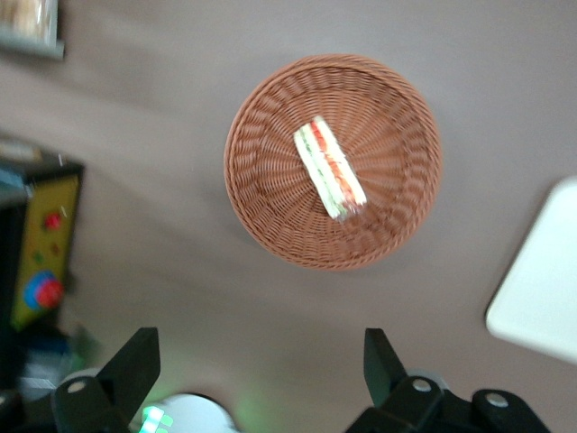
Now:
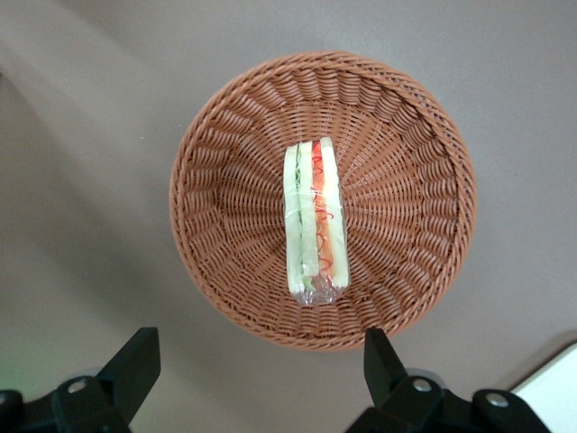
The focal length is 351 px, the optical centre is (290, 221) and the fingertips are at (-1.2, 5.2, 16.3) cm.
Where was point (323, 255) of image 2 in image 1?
[344, 187]
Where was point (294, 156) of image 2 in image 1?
[300, 136]
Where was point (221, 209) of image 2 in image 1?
[264, 194]
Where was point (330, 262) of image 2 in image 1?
[350, 190]
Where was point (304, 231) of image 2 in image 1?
[326, 179]
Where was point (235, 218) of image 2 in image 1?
[277, 197]
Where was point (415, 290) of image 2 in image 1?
[418, 195]
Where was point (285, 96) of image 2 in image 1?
[279, 100]
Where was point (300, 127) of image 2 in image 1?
[297, 117]
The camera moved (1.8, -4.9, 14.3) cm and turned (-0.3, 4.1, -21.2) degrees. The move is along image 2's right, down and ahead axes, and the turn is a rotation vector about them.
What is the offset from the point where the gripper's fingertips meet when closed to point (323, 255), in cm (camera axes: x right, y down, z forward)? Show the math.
In image 1: (344, 187)
Lens distortion: small
With the camera's turn undone = (344, 187) rotated by (0.3, -4.1, 21.2) degrees = (328, 203)
Parallax in y = 203 - 255 = -52 px
Pixels from centre = 203 - 221 = -18 px
Depth = (focal length * move down - pixels from centre * move ahead) / parallax = (351 * (-4.9) - (-18) * 14.3) / (-52) = (-1719.9 - (-257.4)) / (-52) = -1462.5 / (-52) = 28.1 cm
Right of the camera = (x - centre x) * depth / focal length = (323 - 290) * 28.1 / 351 = 2.6 cm
Down from the camera = (y - centre y) * depth / focal length = (255 - 221) * 28.1 / 351 = 2.7 cm
From the fingertips = (right, down, depth) - fingertips = (2.6, 2.7, 28.1) - (-1.2, 5.2, 16.3) = (3.8, -2.5, 11.8) cm
If I closed now, would that point be between the fingertips? no
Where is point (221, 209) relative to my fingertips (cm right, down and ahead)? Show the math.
In image 1: (264, 194)
Lens distortion: small
With the camera's turn undone = (264, 194) rotated by (0.3, -4.1, 21.2) degrees = (251, 180)
Parallax in x = 251 - 221 = 30 px
Pixels from centre = 251 - 290 = -39 px
Depth = (focal length * move right - pixels from centre * move ahead) / parallax = (351 * 1.8 - (-39) * 14.3) / 30 = (631.8 - (-557.7)) / 30 = 1189.5 / 30 = 39.6 cm
Right of the camera = (x - centre x) * depth / focal length = (221 - 290) * 39.6 / 351 = -7.8 cm
Down from the camera = (y - centre y) * depth / focal length = (209 - 221) * 39.6 / 351 = -1.4 cm
From the fingertips = (right, down, depth) - fingertips = (-7.8, -1.4, 39.6) - (-1.2, 5.2, 16.3) = (-6.6, -6.6, 23.3) cm
If I closed now, would that point be between the fingertips? no
